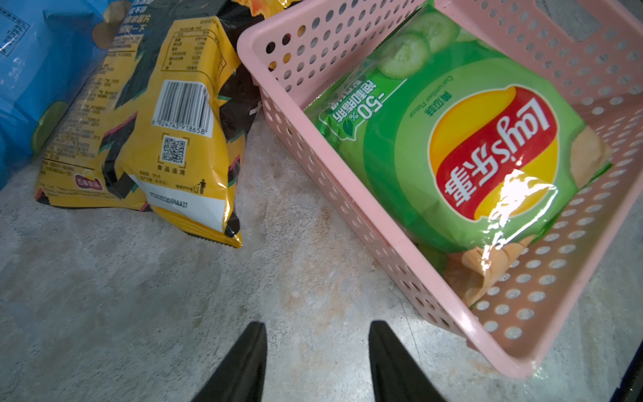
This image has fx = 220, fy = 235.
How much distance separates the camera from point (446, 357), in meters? Roughly 0.193 m
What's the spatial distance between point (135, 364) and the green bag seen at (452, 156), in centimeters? Roughly 26.1 cm
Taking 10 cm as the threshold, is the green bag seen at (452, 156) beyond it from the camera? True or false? True
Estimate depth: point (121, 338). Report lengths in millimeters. Roughly 167 mm
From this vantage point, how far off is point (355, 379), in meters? Roughly 0.180 m
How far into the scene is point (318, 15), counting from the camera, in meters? Roughly 0.176 m
